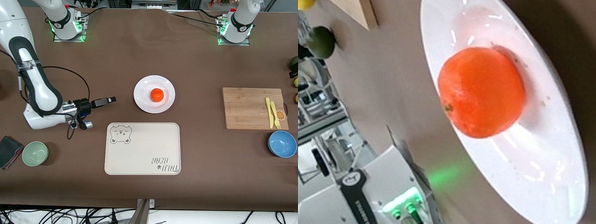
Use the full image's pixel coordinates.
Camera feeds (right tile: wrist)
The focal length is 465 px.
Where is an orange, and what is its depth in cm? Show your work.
Pixel: (483, 91)
Edges: (462, 49), (503, 131)
Apparent span = sqrt((503 - 462)^2 + (131 - 49)^2) = 92 px
Physical span ≈ 7.2 cm
Distance from the camera = focal length * physical span / apparent span = 465 * 7.2 / 92 = 36.4 cm
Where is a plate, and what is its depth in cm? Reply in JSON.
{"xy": [545, 167], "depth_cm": 37.9}
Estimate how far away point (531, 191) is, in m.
0.396
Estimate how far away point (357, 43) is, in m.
0.888
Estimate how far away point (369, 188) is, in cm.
90.3
